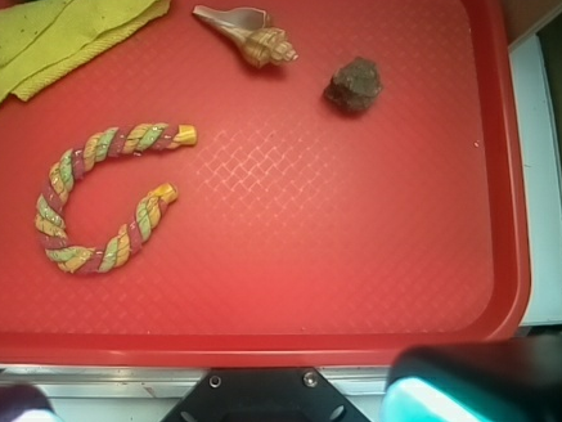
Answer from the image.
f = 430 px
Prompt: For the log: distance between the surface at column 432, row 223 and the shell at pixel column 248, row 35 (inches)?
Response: ~7.5 in

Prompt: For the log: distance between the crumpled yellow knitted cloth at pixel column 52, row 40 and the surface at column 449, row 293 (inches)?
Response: ~13.6 in

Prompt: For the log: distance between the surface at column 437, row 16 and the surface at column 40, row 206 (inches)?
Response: ~13.0 in

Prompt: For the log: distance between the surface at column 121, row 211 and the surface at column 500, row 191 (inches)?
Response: ~10.8 in

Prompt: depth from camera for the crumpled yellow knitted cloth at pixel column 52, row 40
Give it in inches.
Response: ~11.7 in

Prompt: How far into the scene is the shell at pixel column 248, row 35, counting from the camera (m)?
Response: ~0.311 m

